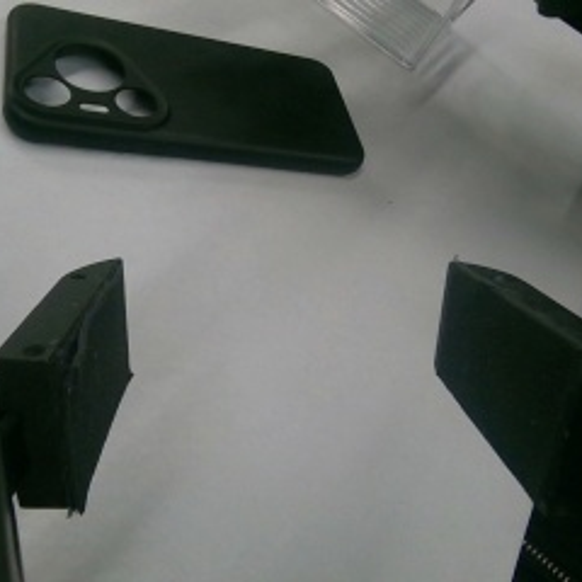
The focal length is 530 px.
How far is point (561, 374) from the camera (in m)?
0.076
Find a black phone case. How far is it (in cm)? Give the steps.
Position in the image: (246, 103)
Endpoints: (5, 70), (345, 107)
Size in the image = sqrt((345 - 5)^2 + (107 - 70)^2) = 342 px
Real size ≈ 16.2 cm
Depth = focal length * real size / size in the image = 530 * 16.2 / 342 = 25.1 cm
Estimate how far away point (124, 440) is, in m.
0.162
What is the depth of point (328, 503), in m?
0.174
